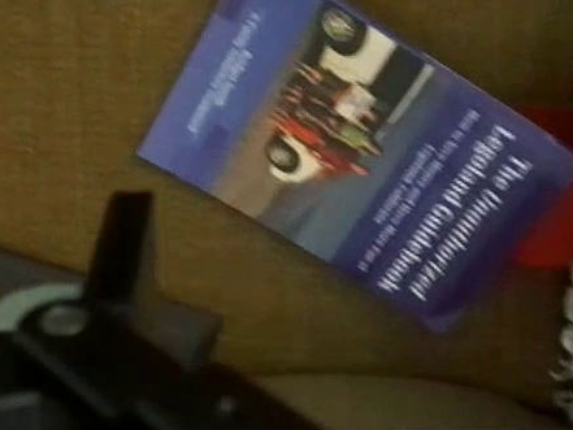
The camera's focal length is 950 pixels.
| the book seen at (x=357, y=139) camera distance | 58.3 centimeters |
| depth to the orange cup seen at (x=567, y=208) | 56.7 centimeters |
